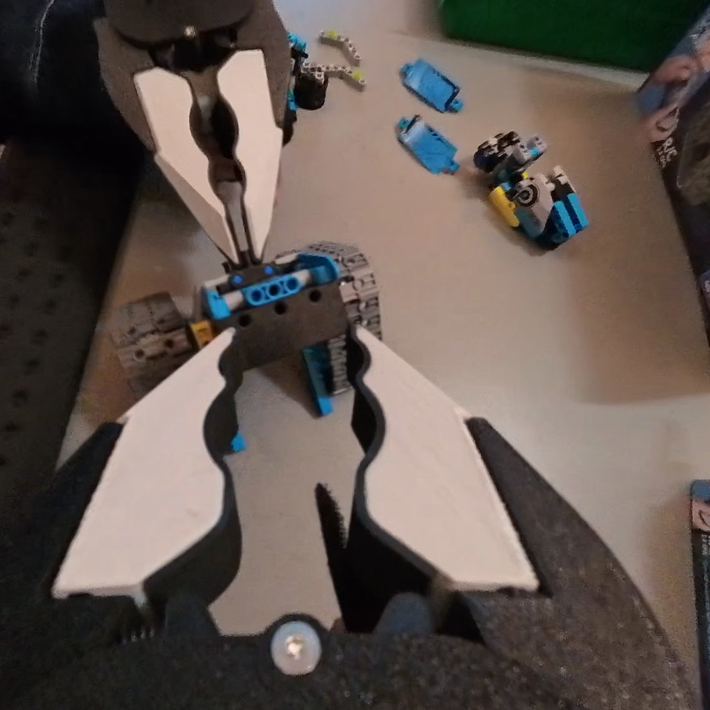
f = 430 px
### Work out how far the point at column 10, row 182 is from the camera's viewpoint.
Somewhere near 293 mm.

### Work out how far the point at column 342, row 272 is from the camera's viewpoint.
Somewhere near 269 mm.

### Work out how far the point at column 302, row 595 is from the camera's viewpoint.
Somewhere near 263 mm.

